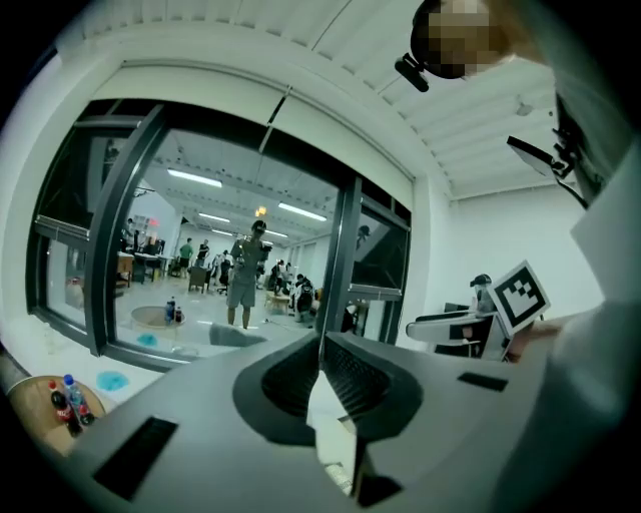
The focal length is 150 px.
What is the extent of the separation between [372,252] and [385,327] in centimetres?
95.7

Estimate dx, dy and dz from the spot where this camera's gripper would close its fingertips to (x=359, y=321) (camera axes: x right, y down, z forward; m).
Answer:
(0.858, 1.344, 3.091)

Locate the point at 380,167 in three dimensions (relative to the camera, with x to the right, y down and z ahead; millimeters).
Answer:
(590, -908, 1306)

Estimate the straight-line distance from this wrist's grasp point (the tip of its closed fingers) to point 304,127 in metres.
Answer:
1.296

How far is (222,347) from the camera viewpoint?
40.87 inches

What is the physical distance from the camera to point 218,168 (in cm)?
240.8

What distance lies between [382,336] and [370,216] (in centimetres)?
137.9

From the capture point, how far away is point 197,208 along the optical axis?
159.86 inches

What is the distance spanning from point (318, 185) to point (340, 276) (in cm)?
229.1

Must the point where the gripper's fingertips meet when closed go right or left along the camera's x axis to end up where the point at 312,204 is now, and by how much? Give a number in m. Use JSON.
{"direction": "left", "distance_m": 0.197}

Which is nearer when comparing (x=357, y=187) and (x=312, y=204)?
(x=357, y=187)

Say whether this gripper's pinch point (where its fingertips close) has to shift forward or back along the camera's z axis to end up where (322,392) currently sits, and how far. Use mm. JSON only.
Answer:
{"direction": "forward", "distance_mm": 697}

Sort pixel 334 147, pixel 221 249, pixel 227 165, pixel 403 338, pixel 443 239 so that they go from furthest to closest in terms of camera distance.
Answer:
pixel 221 249
pixel 227 165
pixel 443 239
pixel 403 338
pixel 334 147

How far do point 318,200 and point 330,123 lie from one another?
2.417m

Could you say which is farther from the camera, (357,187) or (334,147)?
(357,187)

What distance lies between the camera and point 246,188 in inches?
115.58

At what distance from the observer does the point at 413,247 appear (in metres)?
1.559

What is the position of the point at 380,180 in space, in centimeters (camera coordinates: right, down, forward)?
(56.6, -74.7, 128.6)

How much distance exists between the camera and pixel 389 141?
1.216 meters

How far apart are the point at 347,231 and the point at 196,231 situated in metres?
5.327

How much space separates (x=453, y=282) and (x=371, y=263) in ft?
5.413

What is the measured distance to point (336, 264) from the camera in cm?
120.2

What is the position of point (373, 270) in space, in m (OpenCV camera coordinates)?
(0.484, 0.100, 1.344)

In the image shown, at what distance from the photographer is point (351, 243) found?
115.1 centimetres

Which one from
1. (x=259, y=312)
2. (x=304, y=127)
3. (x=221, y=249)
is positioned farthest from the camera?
(x=221, y=249)

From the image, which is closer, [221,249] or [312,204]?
[312,204]

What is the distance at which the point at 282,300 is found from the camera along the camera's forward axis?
3754 mm
